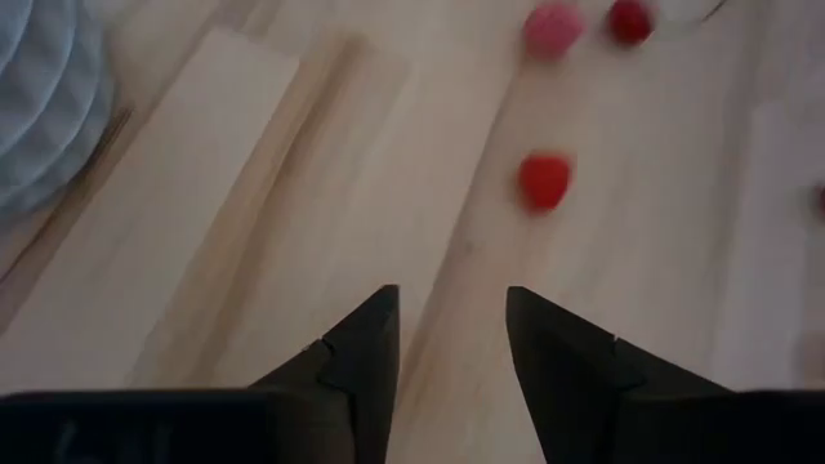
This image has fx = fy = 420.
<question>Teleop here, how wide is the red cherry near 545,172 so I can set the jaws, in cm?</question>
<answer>2.2 centimeters</answer>
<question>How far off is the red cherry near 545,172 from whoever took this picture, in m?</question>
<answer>0.184 meters</answer>
